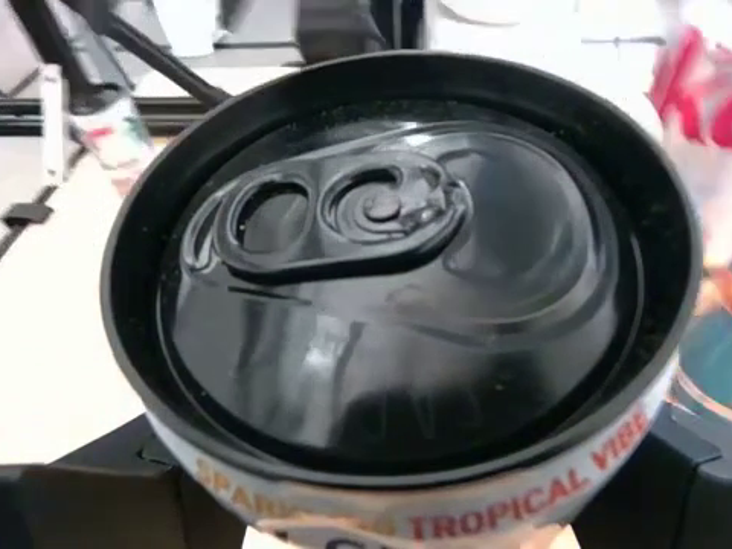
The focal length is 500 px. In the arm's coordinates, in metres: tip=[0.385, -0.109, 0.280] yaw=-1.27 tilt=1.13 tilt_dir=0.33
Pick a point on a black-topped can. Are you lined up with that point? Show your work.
Black-topped can: pixel (400, 252)
Where the gripper would land if lowered vertically: (405, 361)
Error right in the picture ≈ -0.002 m
Error up in the picture ≈ -0.012 m, after correcting for the viewing angle (in raw pixels, the point is above the landing spot)
Picture right, in the arm's axes = (cos(yaw), sin(yaw)) = (cos(-1.27), sin(-1.27)) = (0.296, -0.955)
Picture up, in the arm's axes = (-sin(yaw), cos(yaw)) = (0.955, 0.296)
Move = error right · picture right + error up · picture up = -0.002 · (0.296, -0.955) + (-0.012) · (0.955, 0.296) = (-0.012, -0.002) m
Goal = tip + move = (0.385, -0.109) + (-0.012, -0.002) = (0.373, -0.111) m
Distance to move = √((-0.012)² + (-0.002)²) = 0.012 m
Lined up (within 0.02 m)? 0.012 < 0.02, so yes
